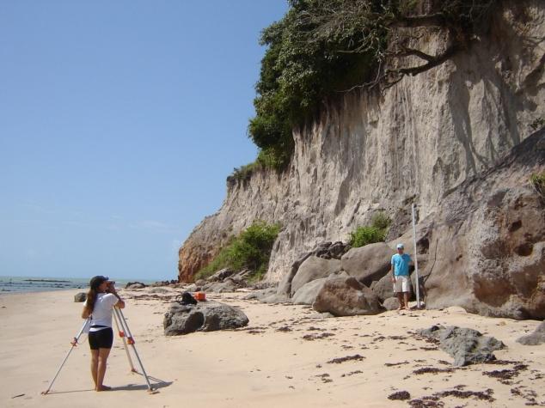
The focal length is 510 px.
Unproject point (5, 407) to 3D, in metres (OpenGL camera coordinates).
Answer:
(-2.91, -2.22, -5.52)

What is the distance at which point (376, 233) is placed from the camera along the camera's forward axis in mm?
17375

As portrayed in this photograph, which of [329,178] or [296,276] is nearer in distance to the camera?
[296,276]

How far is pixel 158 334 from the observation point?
9969mm

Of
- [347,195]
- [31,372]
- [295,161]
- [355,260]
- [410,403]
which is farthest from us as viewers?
[295,161]

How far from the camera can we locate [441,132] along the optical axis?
52.1 feet

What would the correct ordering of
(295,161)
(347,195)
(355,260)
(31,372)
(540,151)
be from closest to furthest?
(31,372) < (540,151) < (355,260) < (347,195) < (295,161)

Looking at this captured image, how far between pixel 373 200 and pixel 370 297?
950 centimetres

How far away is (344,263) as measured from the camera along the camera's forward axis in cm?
1273

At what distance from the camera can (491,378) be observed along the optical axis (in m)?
4.77

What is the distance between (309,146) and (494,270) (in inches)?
691

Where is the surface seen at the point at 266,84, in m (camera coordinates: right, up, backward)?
(-0.34, 6.36, -26.97)

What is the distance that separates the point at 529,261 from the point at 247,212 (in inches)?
1117

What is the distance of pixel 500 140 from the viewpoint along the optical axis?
14469mm

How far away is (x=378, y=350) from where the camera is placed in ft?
21.4

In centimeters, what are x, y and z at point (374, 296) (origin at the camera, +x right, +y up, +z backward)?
(209, -191, -1041)

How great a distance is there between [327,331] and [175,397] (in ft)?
11.4

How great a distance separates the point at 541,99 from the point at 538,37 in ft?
5.52

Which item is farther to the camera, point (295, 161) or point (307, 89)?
point (295, 161)

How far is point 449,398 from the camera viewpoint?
14.4 ft

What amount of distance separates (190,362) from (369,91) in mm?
15871

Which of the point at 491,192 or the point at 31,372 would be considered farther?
the point at 491,192

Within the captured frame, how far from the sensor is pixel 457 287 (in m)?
9.47
